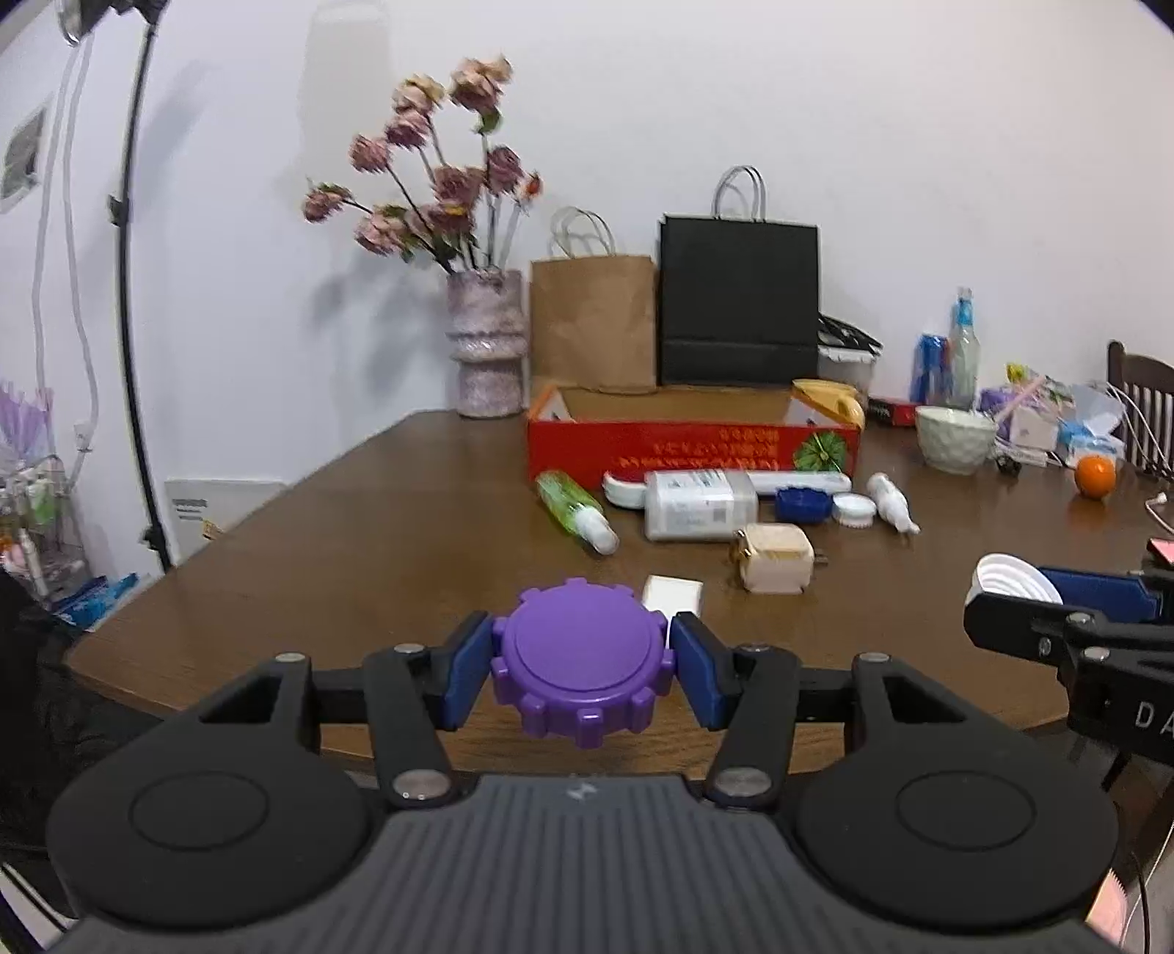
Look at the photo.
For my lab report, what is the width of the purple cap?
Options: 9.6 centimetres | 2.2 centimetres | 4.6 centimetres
4.6 centimetres
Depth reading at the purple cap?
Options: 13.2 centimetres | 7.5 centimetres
13.2 centimetres
